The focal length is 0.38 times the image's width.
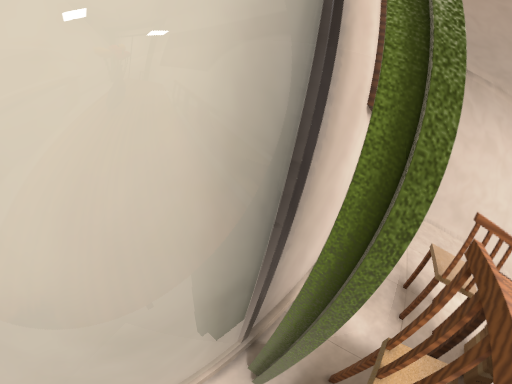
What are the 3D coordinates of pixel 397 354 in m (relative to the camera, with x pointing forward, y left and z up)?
(0.354, -0.474, -0.544)

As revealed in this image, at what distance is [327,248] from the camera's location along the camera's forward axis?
10.70 inches

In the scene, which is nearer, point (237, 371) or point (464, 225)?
point (237, 371)

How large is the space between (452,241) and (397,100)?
3.905 m

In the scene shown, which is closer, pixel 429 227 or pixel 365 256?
pixel 365 256

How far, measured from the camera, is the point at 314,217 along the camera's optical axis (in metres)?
0.643

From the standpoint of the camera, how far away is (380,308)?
1.017m

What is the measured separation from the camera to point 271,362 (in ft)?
1.527

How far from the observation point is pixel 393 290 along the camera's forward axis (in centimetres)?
117.4

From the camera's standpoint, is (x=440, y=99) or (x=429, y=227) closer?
(x=440, y=99)

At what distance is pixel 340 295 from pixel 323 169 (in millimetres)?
354

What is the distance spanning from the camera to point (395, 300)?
1.075 meters

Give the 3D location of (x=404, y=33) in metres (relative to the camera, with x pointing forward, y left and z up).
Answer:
(0.126, -0.180, 0.192)

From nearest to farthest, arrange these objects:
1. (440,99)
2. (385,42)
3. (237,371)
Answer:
(440,99), (385,42), (237,371)

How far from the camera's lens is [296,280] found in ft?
3.208

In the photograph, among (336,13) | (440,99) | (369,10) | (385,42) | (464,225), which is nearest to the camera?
(440,99)

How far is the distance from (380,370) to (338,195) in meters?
0.739

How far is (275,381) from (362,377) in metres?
0.488

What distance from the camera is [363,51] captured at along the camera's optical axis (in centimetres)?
43.4

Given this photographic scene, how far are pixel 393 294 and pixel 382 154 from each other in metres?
1.606

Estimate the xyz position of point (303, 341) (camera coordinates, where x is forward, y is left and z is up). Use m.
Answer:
(0.293, -0.093, -0.294)

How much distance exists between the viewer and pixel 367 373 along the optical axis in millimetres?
588

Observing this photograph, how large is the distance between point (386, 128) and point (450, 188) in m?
3.850
